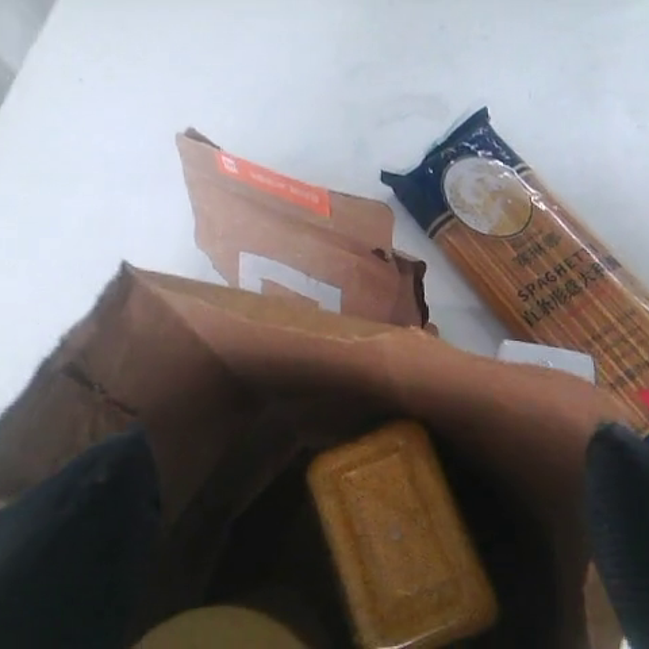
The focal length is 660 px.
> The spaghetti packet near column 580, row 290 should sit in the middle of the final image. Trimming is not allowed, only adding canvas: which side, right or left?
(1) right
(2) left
1
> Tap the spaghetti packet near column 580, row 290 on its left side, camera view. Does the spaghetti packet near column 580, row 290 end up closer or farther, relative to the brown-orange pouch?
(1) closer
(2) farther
2
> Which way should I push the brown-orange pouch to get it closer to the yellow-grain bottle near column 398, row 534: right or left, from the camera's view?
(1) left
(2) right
2
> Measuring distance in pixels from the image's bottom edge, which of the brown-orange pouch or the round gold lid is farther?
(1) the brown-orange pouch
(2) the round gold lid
1
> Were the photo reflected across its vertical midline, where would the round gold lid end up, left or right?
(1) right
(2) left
1
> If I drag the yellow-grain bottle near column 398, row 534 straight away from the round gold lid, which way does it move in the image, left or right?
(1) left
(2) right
2
